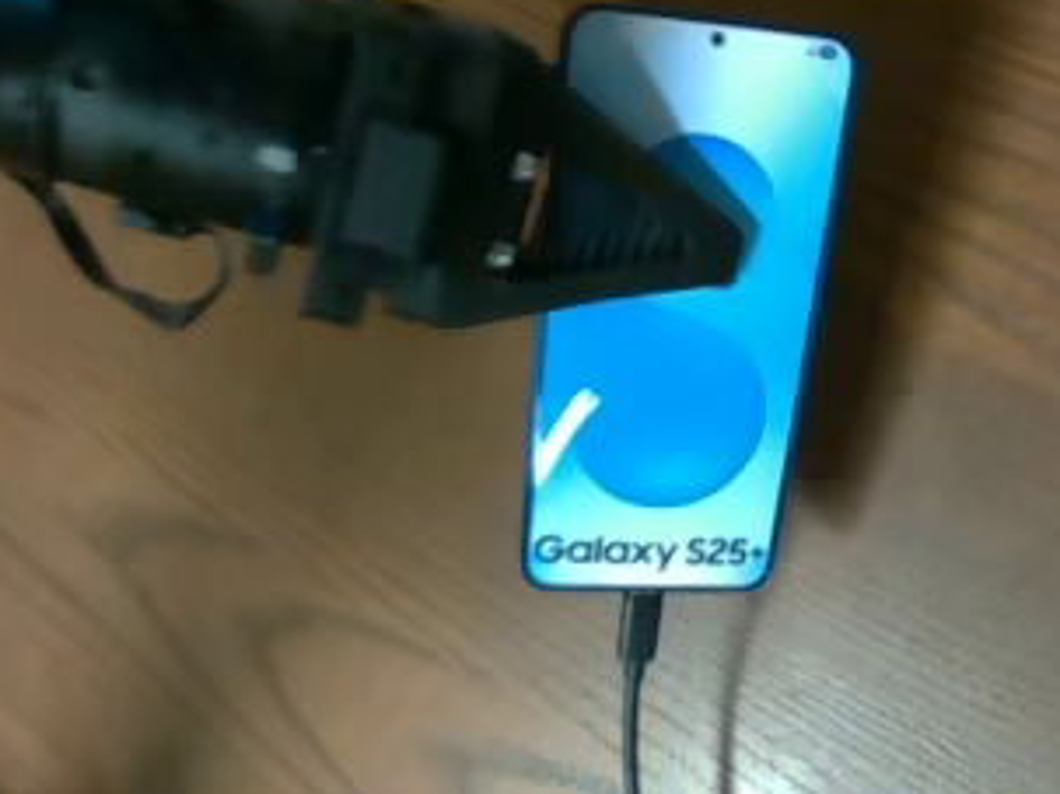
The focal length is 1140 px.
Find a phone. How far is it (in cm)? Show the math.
Position in the image: (669, 369)
Endpoints: (660, 587), (714, 23)
Size in the image = √((714 - 660)² + (587 - 23)²) = 567 px
Physical size ≈ 15.4 cm
Depth = focal length · physical size / size in the image = 1140 · 15.4 / 567 = 31.0 cm
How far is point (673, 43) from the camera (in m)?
0.292
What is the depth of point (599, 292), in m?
0.276
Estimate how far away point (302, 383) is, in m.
0.467
